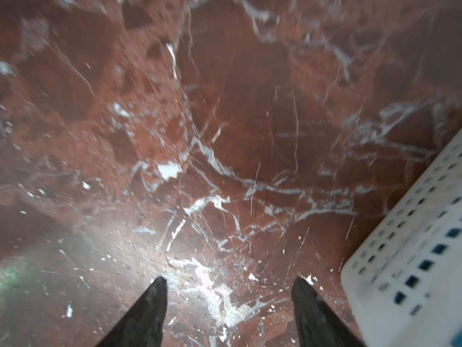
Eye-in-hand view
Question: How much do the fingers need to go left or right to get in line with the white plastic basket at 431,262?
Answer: Right 11.1 cm

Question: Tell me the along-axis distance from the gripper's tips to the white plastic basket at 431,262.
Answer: 1.1 cm

